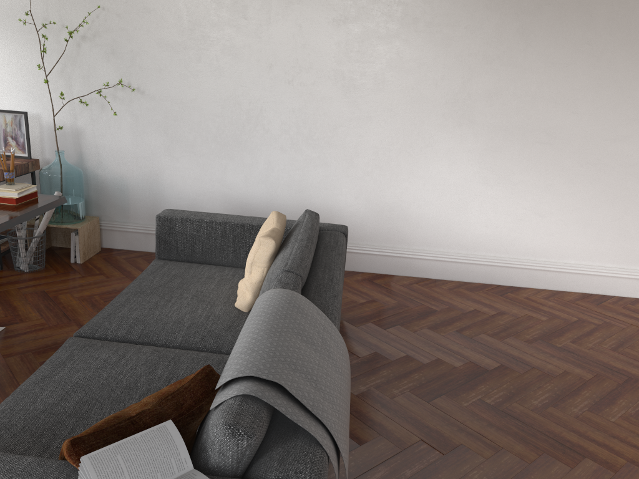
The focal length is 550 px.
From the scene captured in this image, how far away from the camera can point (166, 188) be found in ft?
15.1

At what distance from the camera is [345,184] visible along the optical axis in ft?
14.8

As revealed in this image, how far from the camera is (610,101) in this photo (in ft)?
13.7

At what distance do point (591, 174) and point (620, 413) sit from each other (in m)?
2.10

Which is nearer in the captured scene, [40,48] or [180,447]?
[180,447]

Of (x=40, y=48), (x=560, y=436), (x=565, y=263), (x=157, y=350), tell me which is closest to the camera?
(x=157, y=350)

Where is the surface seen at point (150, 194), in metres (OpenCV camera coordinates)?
(-1.42, -0.48, 4.64)

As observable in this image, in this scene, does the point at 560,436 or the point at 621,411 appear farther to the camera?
the point at 621,411

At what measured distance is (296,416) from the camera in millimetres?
1498

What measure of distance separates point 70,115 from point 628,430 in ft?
14.5

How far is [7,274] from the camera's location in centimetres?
407

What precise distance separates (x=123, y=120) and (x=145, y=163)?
0.38 m

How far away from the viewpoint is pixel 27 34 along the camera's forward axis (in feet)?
14.1

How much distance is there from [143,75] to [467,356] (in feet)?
10.5

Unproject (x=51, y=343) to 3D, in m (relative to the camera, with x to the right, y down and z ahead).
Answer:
(-1.54, 0.53, 3.17)

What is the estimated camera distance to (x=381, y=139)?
437 cm

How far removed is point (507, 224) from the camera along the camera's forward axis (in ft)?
14.8

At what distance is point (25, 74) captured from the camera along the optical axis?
14.5 feet

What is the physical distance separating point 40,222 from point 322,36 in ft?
8.25

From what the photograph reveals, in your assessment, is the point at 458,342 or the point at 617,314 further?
the point at 617,314

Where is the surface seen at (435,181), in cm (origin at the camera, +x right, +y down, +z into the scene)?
(93, -56, 444)

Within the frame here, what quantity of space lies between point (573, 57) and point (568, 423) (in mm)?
2710

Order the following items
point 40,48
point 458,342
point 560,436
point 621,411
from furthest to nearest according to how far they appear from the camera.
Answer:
point 40,48 > point 458,342 > point 621,411 > point 560,436
